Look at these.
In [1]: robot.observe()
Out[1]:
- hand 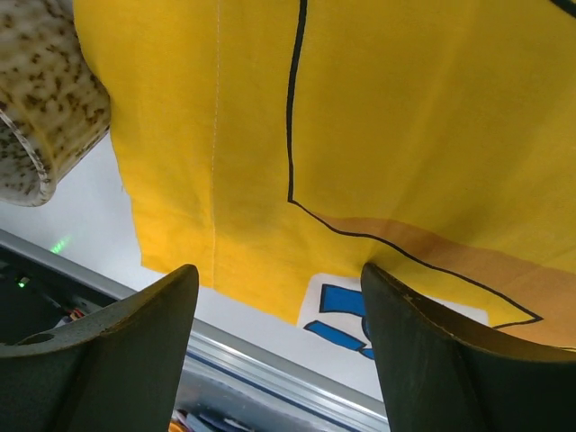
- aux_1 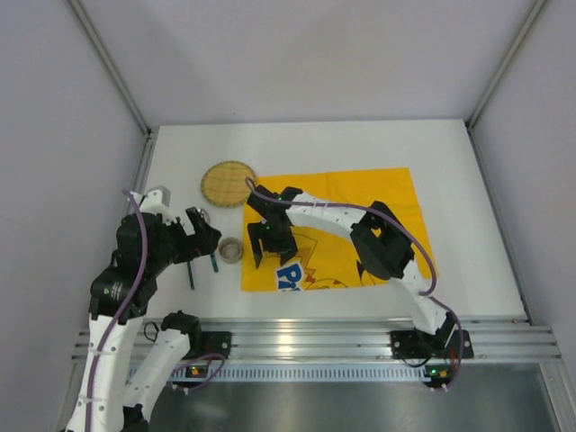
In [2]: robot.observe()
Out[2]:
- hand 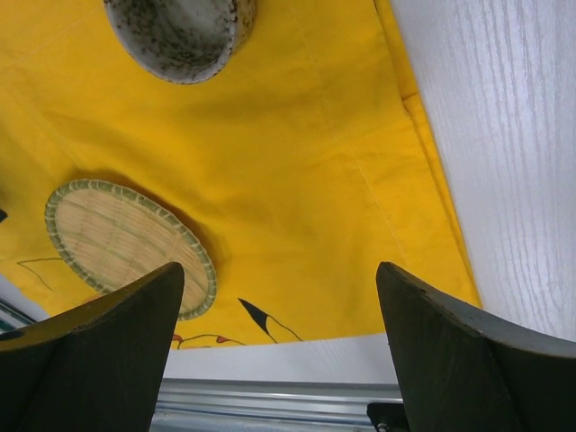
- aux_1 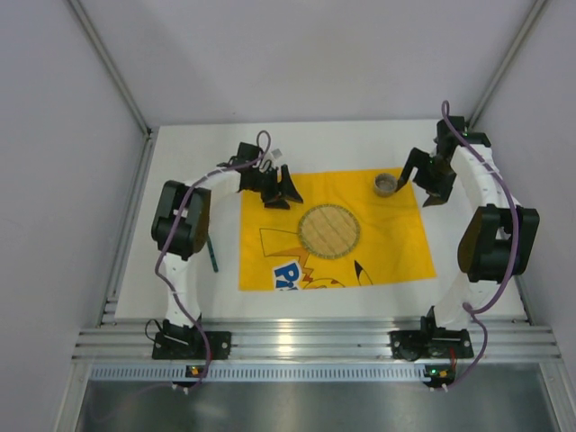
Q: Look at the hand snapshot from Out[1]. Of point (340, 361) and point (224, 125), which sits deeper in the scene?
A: Point (340, 361) is farther.
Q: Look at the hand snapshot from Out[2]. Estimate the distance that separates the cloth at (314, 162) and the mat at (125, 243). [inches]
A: That's roughly 8.6 in.
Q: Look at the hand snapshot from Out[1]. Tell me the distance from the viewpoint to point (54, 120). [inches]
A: It's about 3.8 in away.
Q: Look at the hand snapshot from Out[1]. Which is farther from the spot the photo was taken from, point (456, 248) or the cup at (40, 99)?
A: point (456, 248)
